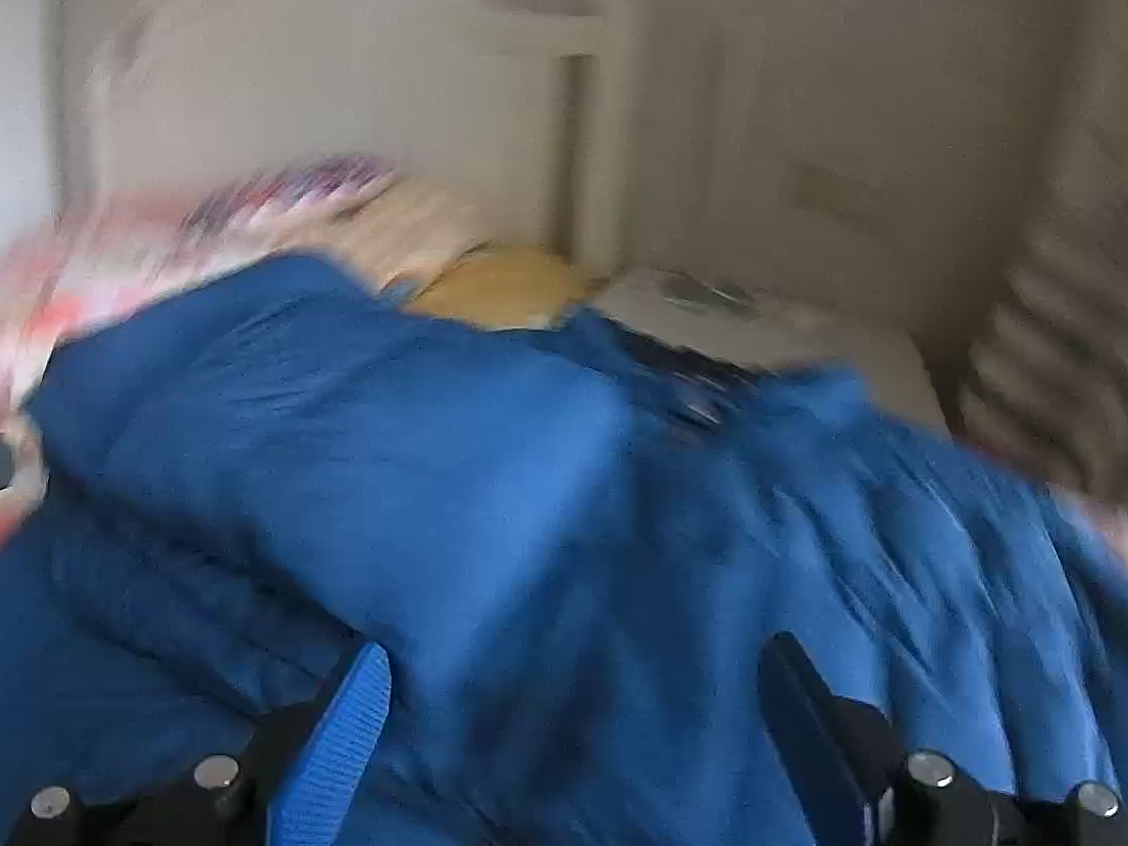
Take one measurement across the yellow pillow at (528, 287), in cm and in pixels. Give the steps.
True size ≈ 25.6 cm
Edges: (427, 284), (590, 290)
Apparent size = √((590 - 427)² + (290 - 284)²) = 163 px
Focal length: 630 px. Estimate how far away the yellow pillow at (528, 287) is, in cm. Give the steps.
Distance from the camera = focal length · true size / apparent size = 630 · 25.6 / 163 = 98.9 cm
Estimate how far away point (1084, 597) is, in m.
0.196
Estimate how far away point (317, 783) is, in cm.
7.6
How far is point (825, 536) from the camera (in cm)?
22.1
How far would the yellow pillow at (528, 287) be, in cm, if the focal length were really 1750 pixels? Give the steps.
Distance from the camera = focal length · true size / apparent size = 1750 · 25.6 / 163 = 274.8 cm
